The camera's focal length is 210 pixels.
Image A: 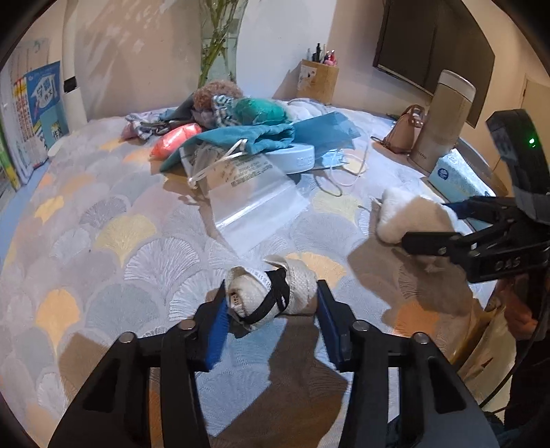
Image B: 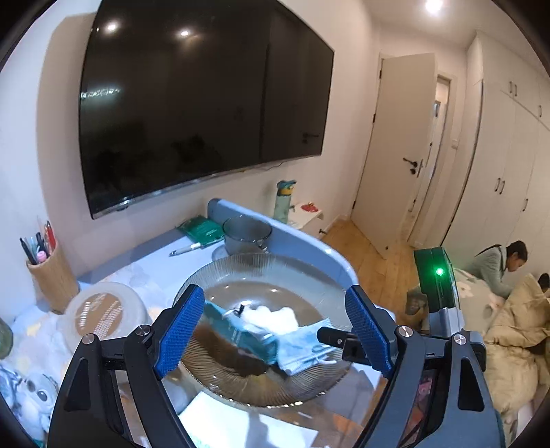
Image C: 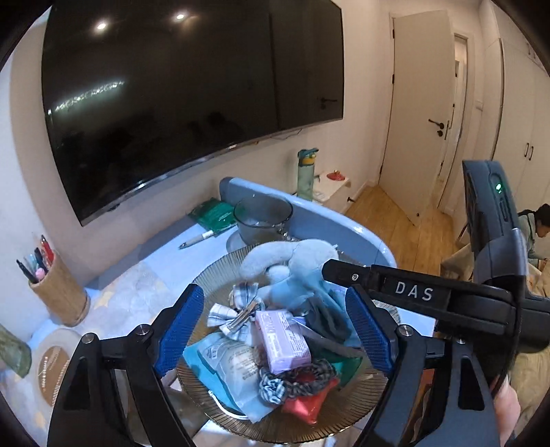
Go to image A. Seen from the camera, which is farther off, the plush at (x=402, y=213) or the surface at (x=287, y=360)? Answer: the plush at (x=402, y=213)
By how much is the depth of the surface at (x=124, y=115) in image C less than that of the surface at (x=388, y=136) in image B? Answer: 157.9 cm
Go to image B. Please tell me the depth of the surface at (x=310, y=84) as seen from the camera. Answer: about 66.9 cm
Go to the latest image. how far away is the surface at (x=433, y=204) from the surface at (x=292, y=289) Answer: about 279.8 cm
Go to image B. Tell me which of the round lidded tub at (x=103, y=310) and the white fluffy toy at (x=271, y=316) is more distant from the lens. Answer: the white fluffy toy
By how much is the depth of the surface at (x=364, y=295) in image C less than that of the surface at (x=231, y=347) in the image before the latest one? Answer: 17.9 cm
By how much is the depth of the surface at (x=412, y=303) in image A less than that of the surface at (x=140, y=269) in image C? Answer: 22.8 cm
